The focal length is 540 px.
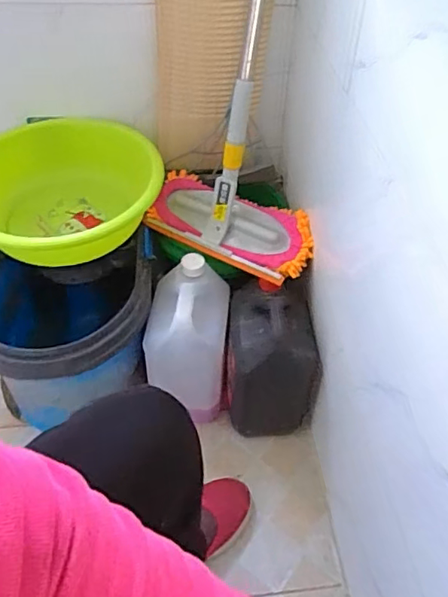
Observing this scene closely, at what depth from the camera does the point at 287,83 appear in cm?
97.4

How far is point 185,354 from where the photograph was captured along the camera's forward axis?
89.4 centimetres

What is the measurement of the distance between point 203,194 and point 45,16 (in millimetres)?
414

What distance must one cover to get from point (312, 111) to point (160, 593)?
86.8 cm

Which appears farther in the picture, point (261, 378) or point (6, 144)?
point (6, 144)

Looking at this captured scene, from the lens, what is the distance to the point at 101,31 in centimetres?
90.4

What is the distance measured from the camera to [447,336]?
35.37 inches

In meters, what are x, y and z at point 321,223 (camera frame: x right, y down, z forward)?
(0.178, -0.140, 0.972)

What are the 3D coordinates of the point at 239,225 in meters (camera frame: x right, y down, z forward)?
(0.028, -0.133, 0.950)

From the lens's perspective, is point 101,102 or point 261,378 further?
point 101,102

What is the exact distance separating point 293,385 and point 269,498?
7.77 inches

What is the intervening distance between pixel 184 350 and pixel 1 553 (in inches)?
24.82

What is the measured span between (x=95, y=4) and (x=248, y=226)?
459 mm

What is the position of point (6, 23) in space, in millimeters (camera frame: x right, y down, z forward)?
(-383, -483, 899)

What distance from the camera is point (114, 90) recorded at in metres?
1.020

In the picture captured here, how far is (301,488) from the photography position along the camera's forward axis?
0.952 metres

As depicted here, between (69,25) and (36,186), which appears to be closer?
(69,25)

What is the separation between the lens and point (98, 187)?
39.53 inches

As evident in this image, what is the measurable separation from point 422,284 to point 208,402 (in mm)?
417

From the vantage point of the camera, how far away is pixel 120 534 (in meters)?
0.306

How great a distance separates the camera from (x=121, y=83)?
1006mm
